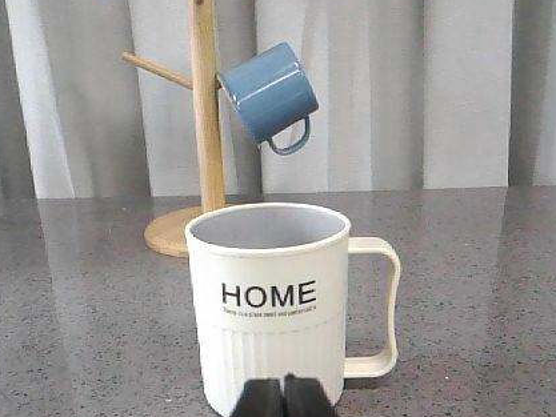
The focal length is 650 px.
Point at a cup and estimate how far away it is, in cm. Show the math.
Pixel: (271, 95)
Edge pixels: (242, 120), (309, 86)
Span in pixels = sqrt((309 - 242)^2 + (120 - 86)^2) = 75 px
Real span: about 6.5 cm
Depth = focal length * real span / span in pixels = 650 * 6.5 / 75 = 56.3 cm
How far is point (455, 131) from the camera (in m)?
0.718
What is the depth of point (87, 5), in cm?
73.4
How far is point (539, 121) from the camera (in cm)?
72.2
